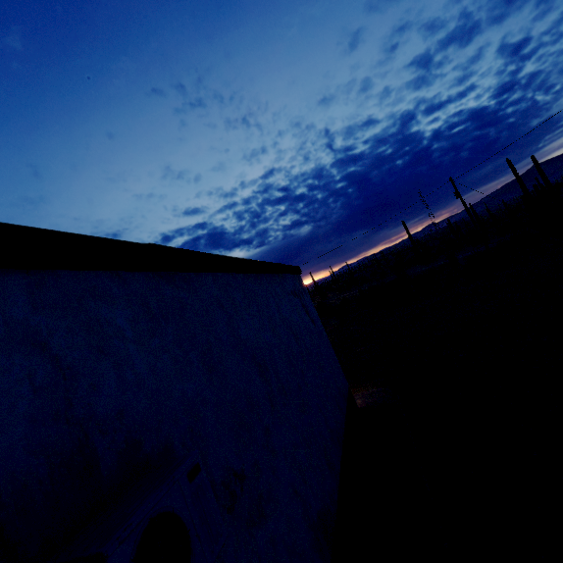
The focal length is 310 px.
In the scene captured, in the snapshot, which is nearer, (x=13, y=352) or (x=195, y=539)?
(x=13, y=352)

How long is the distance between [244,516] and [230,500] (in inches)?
9.6

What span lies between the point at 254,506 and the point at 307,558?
3.92 ft

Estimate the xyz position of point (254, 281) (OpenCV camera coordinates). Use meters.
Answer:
(-0.52, 0.02, 5.94)

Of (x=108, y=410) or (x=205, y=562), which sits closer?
(x=205, y=562)

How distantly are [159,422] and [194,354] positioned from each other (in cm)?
85

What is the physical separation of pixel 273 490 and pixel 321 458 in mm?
2057

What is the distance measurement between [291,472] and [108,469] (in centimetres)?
285

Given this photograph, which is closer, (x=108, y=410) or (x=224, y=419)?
(x=108, y=410)

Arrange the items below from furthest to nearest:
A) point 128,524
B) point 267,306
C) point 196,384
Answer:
point 267,306
point 196,384
point 128,524

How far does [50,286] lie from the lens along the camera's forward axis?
2.00 m

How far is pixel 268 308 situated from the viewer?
19.8ft

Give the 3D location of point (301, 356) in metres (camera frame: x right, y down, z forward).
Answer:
(0.42, 1.62, 6.80)

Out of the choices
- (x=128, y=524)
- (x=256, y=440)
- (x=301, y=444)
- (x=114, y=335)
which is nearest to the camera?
(x=128, y=524)

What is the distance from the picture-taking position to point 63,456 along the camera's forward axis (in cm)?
169

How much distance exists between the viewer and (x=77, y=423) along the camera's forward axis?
1.83 metres

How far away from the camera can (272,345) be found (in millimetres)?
5395

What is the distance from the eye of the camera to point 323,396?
706 centimetres

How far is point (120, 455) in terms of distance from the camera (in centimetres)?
200

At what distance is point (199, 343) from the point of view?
336cm

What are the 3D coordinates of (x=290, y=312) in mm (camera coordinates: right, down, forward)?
(207, 750, 7518)

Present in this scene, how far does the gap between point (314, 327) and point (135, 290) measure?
7098mm

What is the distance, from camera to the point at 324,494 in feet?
15.8
